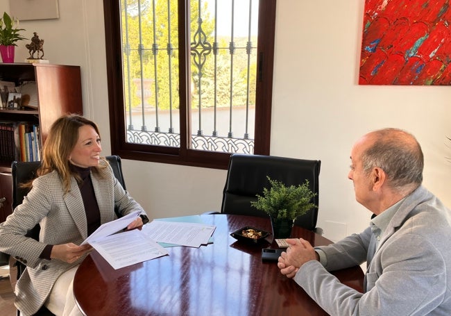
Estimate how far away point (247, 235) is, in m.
1.481
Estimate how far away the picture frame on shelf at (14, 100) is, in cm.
286.9
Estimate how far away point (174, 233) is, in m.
1.531
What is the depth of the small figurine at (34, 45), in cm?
277.1
